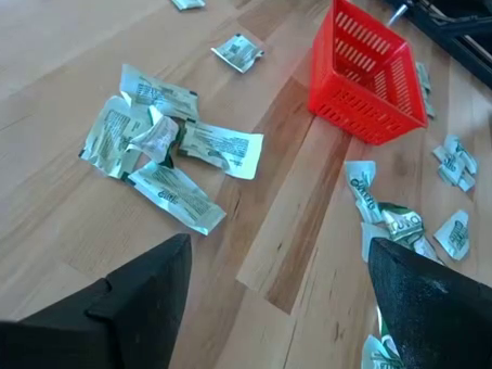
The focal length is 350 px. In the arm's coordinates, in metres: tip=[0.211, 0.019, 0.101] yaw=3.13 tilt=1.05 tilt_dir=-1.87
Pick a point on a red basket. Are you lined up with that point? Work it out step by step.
Red basket: pixel (365, 97)
Spot straight below the gripper: (179, 338)
Error right in the image ≈ 0.127 m
Error up in the image ≈ 0.206 m
Image right, in the arm's axes = (cos(yaw), sin(yaw)) = (cos(3.13), sin(3.13)) = (-1.000, 0.012)
Image up, in the arm's axes = (-sin(yaw), cos(yaw)) = (-0.012, -1.000)
Move = error right × image right + error up × image up = 0.127 × (-1.000, 0.012) + 0.206 × (-0.012, -1.000) = (-0.129, -0.204) m
Target = tip + move = (0.211, 0.019) + (-0.129, -0.204) = (0.082, -0.185) m
Length of the move = √((-0.129)² + (-0.204)²) = 0.241 m
Lined up (within 0.02 m)? 0.241 ≥ 0.02, so no
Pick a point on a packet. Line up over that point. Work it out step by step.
Packet: pixel (163, 183)
Spot straight below the gripper: (179, 338)
Error right in the image ≈ -0.026 m
Error up in the image ≈ 0.091 m
Image right, in the arm's axes = (cos(yaw), sin(yaw)) = (cos(3.13), sin(3.13)) = (-1.000, 0.012)
Image up, in the arm's axes = (-sin(yaw), cos(yaw)) = (-0.012, -1.000)
Move = error right × image right + error up × image up = -0.026 × (-1.000, 0.012) + 0.091 × (-0.012, -1.000) = (0.025, -0.091) m
Target = tip + move = (0.211, 0.019) + (0.025, -0.091) = (0.236, -0.072) m
Length of the move = √(0.025² + (-0.091)²) = 0.094 m
Lined up before moving (within 0.02 m)? 0.094 ≥ 0.02, so no
